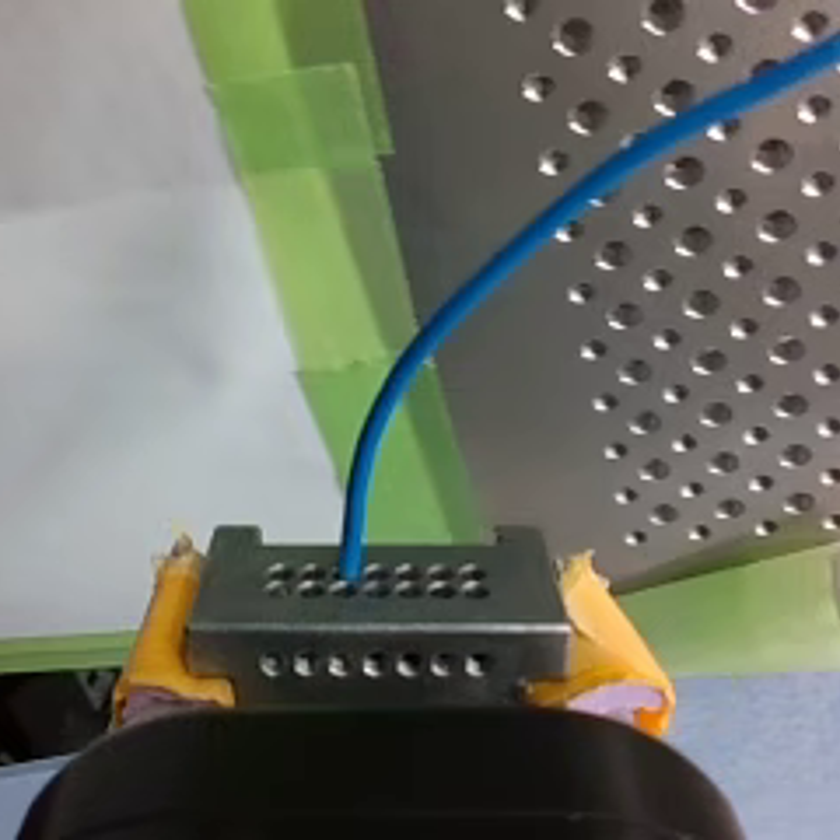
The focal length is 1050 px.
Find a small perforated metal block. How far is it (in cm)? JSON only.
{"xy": [442, 631], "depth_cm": 11.2}
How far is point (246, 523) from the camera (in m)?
0.386
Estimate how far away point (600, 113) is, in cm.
25.8
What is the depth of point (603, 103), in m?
0.253
